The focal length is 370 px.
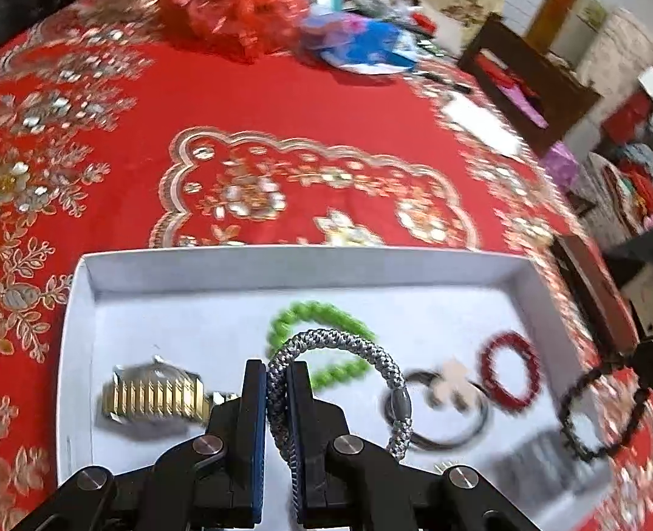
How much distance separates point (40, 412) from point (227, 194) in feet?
0.623

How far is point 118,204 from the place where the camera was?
0.732 ft

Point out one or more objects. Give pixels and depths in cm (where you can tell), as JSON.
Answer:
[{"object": "black hair tie", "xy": [453, 435]}, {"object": "white tray", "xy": [84, 313], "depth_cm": 15.8}, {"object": "silver braided rope bracelet", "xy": [338, 342]}, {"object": "red bead bracelet", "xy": [511, 377]}, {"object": "dark bead bracelet", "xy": [593, 416]}, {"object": "gold watch", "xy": [157, 401], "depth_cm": 14.9}]

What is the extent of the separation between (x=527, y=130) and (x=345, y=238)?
619 mm

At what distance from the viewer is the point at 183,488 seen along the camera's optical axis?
0.197ft

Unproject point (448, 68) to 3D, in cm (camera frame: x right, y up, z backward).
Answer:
(27.4, 42.0, -69.8)

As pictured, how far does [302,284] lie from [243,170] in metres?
0.113

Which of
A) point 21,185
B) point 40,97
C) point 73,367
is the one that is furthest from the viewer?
point 40,97

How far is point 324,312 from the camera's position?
0.717 ft

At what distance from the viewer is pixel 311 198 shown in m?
0.288

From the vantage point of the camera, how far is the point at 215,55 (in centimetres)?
40.1

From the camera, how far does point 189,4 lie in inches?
14.78

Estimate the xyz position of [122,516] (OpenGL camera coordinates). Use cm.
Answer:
(-3.9, -5.0, -5.4)

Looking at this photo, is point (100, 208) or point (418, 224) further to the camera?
point (418, 224)

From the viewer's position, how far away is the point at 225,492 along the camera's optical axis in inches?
2.58

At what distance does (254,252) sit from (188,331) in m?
0.056

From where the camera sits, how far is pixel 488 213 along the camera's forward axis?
0.376 meters

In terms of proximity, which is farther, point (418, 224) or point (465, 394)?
point (418, 224)
